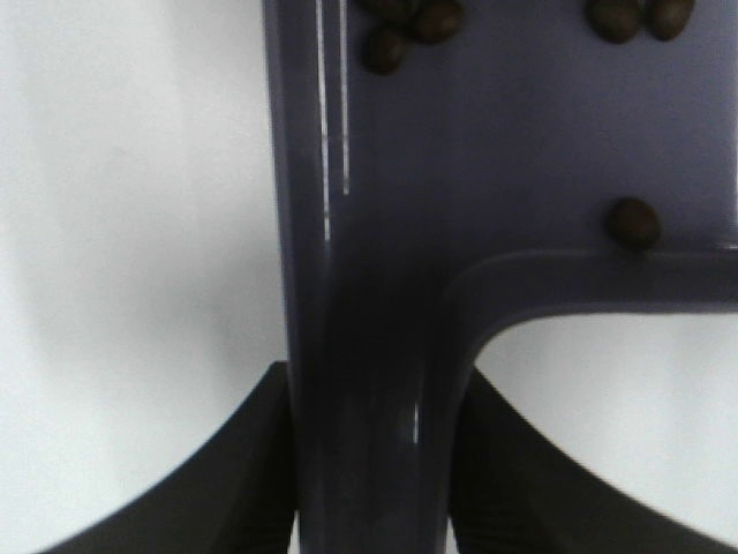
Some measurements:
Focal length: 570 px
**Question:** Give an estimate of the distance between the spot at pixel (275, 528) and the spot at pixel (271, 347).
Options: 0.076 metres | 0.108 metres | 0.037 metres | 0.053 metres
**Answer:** 0.053 metres

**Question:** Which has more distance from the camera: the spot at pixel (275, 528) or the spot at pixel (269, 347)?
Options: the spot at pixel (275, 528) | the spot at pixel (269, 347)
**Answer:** the spot at pixel (269, 347)

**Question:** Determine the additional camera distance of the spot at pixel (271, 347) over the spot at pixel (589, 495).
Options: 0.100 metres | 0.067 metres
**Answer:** 0.067 metres

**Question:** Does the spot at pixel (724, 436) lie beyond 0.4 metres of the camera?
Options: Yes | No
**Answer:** No

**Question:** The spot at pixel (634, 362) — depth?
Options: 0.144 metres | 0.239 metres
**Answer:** 0.144 metres

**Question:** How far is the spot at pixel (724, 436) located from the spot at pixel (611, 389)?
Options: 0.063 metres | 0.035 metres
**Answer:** 0.035 metres

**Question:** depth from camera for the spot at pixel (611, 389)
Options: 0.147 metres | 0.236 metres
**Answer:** 0.147 metres

